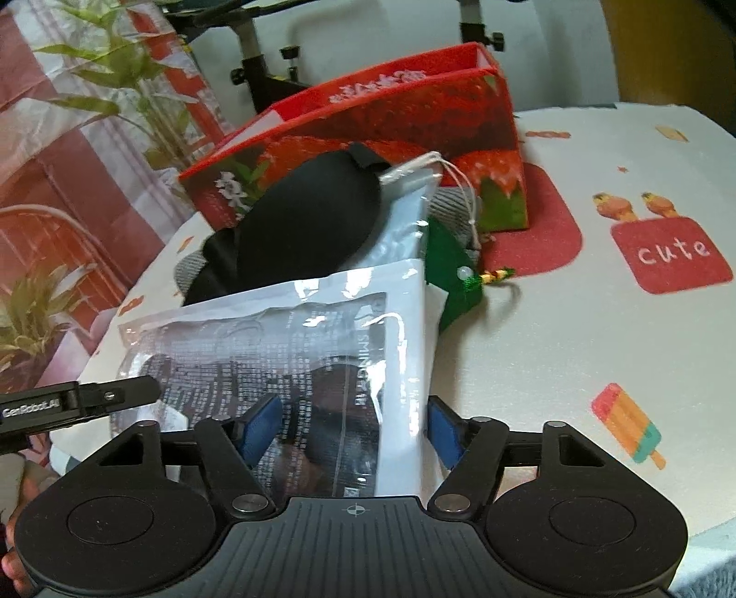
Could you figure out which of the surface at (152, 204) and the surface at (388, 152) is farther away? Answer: The surface at (152, 204)
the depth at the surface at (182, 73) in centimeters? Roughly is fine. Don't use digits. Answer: Fifty-nine centimetres
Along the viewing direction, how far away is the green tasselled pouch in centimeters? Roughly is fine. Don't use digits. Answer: Eighteen centimetres
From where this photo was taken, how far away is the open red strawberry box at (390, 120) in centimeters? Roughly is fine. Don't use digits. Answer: Twenty centimetres
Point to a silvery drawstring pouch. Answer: (400, 215)
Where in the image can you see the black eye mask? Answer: (304, 220)
